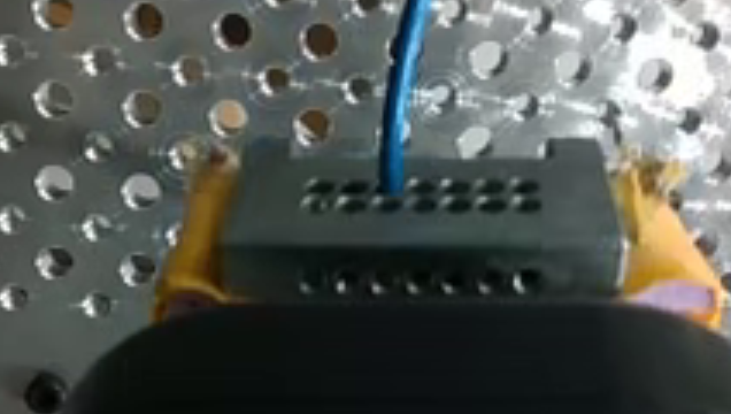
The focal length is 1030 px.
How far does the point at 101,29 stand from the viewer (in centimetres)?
24.2

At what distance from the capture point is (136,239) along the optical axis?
0.26 m

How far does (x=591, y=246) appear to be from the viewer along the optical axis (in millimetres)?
111

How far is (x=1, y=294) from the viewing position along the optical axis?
0.846ft

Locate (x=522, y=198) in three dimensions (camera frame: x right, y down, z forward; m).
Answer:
(0.018, -0.001, 0.118)

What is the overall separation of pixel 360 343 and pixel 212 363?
11 millimetres

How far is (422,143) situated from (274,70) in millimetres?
39

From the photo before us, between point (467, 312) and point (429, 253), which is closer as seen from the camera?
point (467, 312)

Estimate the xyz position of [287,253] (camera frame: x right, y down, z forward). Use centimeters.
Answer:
(-0.8, 0.5, 11.2)

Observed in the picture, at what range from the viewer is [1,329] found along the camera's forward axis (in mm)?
260

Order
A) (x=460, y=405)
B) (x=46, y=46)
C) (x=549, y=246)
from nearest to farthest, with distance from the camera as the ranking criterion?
(x=460, y=405) → (x=549, y=246) → (x=46, y=46)

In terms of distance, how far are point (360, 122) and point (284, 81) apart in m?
0.02

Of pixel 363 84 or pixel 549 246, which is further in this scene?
pixel 363 84

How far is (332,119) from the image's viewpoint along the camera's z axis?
0.25 meters

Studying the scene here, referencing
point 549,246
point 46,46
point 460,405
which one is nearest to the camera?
point 460,405

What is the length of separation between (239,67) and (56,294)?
0.240 feet

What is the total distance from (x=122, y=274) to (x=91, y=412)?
186 millimetres

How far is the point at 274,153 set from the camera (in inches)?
4.96

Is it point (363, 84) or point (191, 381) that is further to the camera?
point (363, 84)

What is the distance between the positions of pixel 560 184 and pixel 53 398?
186 millimetres

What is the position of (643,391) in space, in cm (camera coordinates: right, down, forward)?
(2.0, 1.4, 7.5)

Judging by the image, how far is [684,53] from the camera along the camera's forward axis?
0.25 meters

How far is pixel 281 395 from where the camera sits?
7.4 cm
